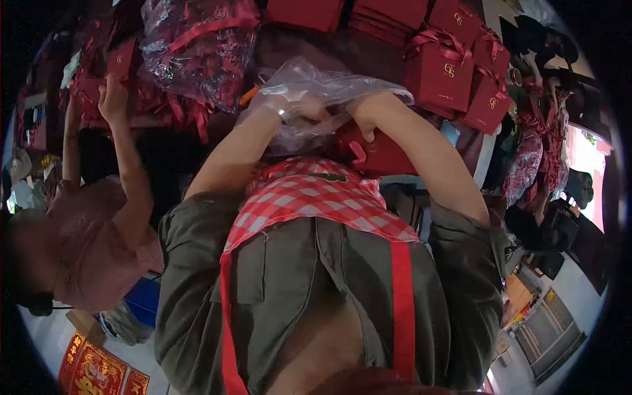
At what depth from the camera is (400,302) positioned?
141 mm

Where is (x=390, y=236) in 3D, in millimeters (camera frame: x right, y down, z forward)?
(73, 32, 171)

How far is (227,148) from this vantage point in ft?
0.847

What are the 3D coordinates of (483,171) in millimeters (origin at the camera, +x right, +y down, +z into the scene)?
(618, -104, 515)

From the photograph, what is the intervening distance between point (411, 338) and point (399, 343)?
0.035 feet

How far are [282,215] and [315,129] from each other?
0.230m

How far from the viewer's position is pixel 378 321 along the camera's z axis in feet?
0.440

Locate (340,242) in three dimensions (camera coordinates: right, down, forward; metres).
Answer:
(0.028, 0.037, 0.180)

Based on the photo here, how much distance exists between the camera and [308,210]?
0.551 feet

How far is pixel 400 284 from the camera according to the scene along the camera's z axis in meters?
0.150

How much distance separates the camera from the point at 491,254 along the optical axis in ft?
0.480

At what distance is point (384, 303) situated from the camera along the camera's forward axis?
14.2 centimetres

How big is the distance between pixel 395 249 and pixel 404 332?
75 mm

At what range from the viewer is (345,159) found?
1.460 ft

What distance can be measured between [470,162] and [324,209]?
1.995 feet

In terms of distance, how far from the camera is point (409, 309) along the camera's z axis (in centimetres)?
13.6
